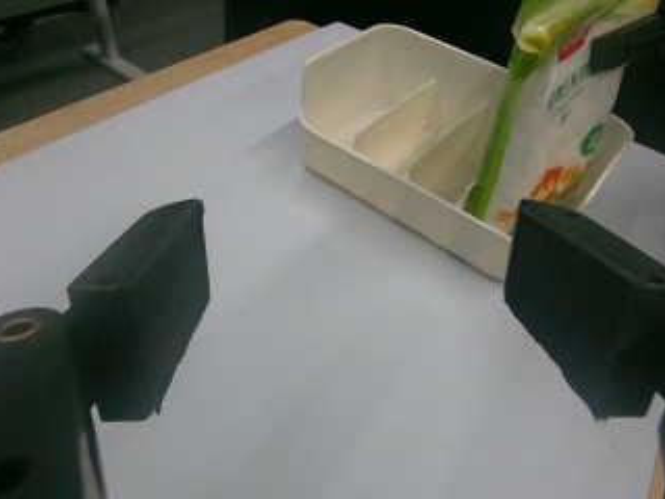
Is the spot at pixel 306,456 more remote from the camera than the spot at pixel 435,71? (yes/no)
no

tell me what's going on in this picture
a pair of dark gripper jaws is spread open in the foreground over a pale tabletop. further back there's an off-white container with dividers, and a green and white food packet is standing in it. another dark piece, maybe part of a second gripper, is touching the packet near the top right.

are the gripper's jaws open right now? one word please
yes

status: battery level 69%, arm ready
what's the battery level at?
the battery is at 69%.

Which of these is closer to the viewer: the spot at pixel 173,233 or the spot at pixel 383,34? Reply in plain English.
Between the spot at pixel 173,233 and the spot at pixel 383,34, the one closer to the camera is the spot at pixel 173,233.

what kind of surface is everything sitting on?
it's a smooth, pale bluish-white tabletop with a wood-coloured edge.

Could you estimate how much farther the tray at 358,115 is from the camera than the upright bag at 557,115? Reply in plain English.
The depth offset of the tray at 358,115 relative to the upright bag at 557,115 is 15.5 cm.

